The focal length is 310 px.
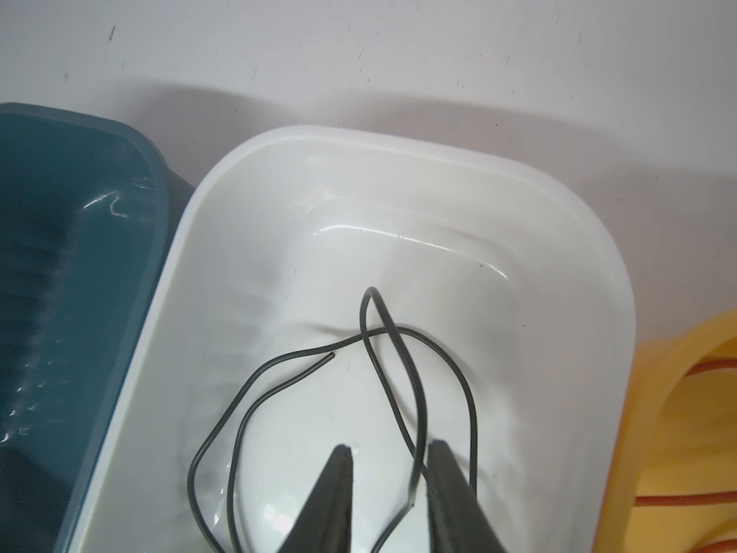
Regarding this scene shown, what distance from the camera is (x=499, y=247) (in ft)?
0.488

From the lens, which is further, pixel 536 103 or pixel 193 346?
pixel 536 103

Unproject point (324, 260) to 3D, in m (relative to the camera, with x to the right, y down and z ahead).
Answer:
(-0.024, -0.008, 0.175)

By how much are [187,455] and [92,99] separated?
0.276 metres

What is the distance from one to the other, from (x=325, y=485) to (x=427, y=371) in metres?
0.091

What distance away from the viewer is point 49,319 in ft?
0.694

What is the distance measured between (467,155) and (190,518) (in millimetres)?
207

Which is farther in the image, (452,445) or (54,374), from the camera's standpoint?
(54,374)

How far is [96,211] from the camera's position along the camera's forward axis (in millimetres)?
222

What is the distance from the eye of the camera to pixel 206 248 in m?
0.141

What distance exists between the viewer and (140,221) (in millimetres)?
215

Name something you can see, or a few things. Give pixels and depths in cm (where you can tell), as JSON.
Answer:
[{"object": "blue tray", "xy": [48, 115], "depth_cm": 15.6}, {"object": "orange cable", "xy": [695, 500]}, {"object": "white tray", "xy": [408, 198], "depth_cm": 14.6}, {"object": "yellow tray", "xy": [720, 322], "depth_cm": 8.6}]

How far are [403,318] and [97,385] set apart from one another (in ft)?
0.718

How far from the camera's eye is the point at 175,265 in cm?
12.8

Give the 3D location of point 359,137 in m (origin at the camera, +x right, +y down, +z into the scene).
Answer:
(-0.003, -0.049, 0.117)

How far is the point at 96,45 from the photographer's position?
271 mm

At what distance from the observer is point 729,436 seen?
0.124 m

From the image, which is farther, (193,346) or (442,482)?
(193,346)
